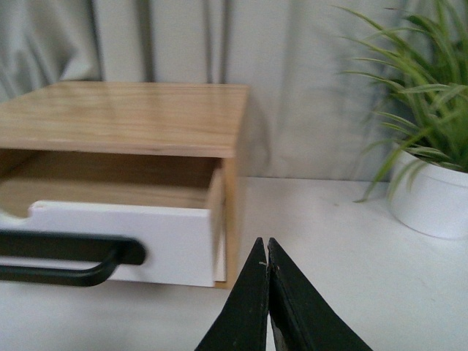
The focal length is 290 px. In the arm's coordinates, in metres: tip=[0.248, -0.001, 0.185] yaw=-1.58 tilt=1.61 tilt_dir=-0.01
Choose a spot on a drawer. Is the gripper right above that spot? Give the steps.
Drawer: pixel (168, 238)
Where the gripper would land: (257, 244)
Offset right in the image: about -0.059 m
Offset up in the image: about 0.098 m
Image right, in the arm's axes = (cos(yaw), sin(yaw)) = (cos(-1.58), sin(-1.58)) = (-0.009, -1.000)
Image up, in the arm's axes = (-sin(yaw), cos(yaw)) = (1.000, -0.009)
Move = offset right * image right + offset up * image up = -0.059 * (-0.009, -1.000) + 0.098 * (1.000, -0.009) = (0.099, 0.058) m
Target = tip + move = (0.248, -0.001) + (0.099, 0.058) = (0.347, 0.057) m
Distance to move = sqrt(0.099^2 + 0.058^2) = 0.115 m
Lined up (within 0.02 m)? 0.115 >= 0.02, so no
